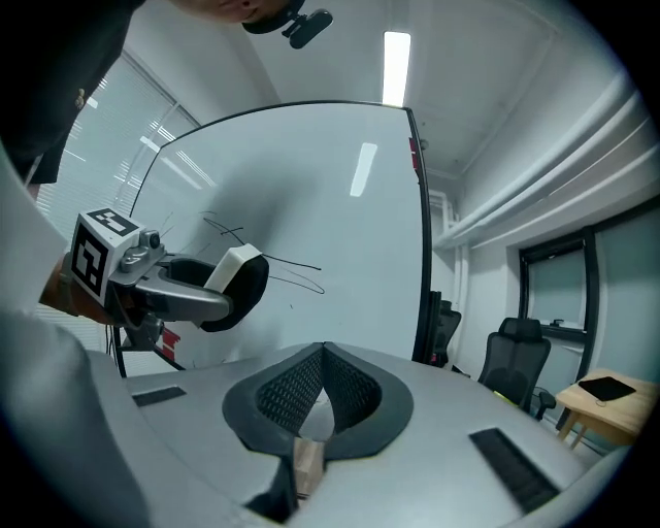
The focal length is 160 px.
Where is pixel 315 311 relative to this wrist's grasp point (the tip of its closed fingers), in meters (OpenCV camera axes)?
(-0.020, 0.044, 0.195)

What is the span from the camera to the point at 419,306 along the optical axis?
27.9 cm

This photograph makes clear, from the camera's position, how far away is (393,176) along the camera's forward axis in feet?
1.059

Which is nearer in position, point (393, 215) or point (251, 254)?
point (251, 254)

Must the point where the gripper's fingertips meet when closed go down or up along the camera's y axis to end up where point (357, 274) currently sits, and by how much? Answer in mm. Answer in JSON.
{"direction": "up", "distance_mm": 30}

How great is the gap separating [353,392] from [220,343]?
390 mm

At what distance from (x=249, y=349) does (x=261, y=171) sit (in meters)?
0.441

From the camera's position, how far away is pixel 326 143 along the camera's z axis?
1.162 ft

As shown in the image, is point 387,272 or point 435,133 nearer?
point 387,272

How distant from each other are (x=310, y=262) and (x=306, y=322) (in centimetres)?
12.1

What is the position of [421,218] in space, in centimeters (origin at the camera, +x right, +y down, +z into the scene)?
(20.0, -9.7, 30.2)

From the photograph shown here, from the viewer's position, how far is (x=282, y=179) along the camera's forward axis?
0.350 m

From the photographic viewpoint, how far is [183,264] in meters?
0.162

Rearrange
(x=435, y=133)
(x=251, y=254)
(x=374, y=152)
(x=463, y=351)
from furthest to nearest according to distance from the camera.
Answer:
1. (x=463, y=351)
2. (x=435, y=133)
3. (x=374, y=152)
4. (x=251, y=254)

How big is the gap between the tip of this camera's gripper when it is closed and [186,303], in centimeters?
12.4

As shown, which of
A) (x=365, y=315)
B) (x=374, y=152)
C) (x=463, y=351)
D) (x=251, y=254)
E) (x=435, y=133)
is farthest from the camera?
(x=463, y=351)

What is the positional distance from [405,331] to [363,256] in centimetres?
17.4

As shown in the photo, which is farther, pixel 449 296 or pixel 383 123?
pixel 449 296

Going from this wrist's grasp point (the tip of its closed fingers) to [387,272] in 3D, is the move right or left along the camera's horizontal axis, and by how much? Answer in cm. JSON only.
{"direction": "right", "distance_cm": 12.2}

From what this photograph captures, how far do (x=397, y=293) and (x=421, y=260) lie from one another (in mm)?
84

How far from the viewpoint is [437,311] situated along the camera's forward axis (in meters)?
0.264

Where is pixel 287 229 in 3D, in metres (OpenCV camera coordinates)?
(-0.091, -0.073, 0.330)

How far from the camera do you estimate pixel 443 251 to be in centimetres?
209.7

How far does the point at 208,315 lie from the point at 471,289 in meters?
2.842

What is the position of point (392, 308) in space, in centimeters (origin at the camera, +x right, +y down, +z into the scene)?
(12.4, 9.0, 28.6)

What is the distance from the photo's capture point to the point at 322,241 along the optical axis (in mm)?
319

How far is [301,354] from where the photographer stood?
0.283 feet
